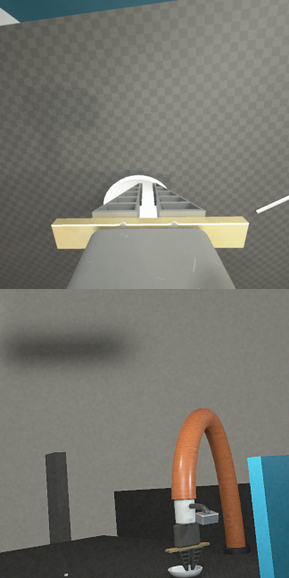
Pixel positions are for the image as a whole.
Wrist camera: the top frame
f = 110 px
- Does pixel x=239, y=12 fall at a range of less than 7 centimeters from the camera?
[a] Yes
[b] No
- [b]
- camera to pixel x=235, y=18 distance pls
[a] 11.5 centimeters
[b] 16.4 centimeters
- [a]
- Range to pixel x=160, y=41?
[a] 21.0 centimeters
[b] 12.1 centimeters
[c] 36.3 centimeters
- [b]
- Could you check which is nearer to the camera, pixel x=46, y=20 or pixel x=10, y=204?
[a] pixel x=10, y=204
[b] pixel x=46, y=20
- [b]
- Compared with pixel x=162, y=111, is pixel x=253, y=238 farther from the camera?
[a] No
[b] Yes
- [b]
